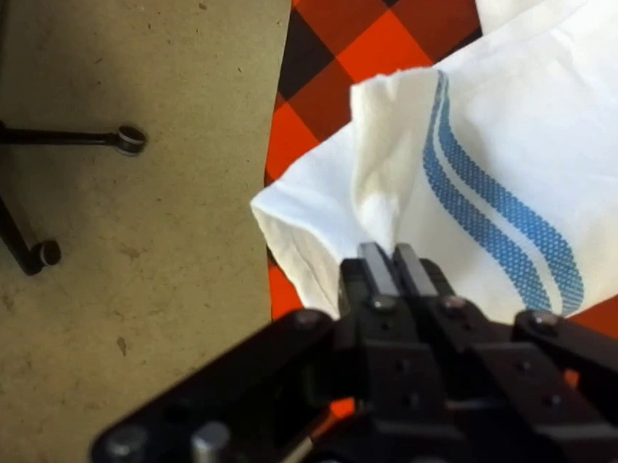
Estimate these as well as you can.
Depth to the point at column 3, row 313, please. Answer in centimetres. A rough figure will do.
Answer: 144 cm
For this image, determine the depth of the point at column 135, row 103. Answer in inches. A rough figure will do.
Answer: 46 in
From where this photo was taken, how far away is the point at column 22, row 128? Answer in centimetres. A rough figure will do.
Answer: 124 cm
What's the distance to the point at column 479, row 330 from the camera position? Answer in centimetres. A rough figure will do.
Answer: 12 cm
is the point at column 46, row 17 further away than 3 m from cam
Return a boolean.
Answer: false
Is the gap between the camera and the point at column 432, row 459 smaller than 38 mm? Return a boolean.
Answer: false
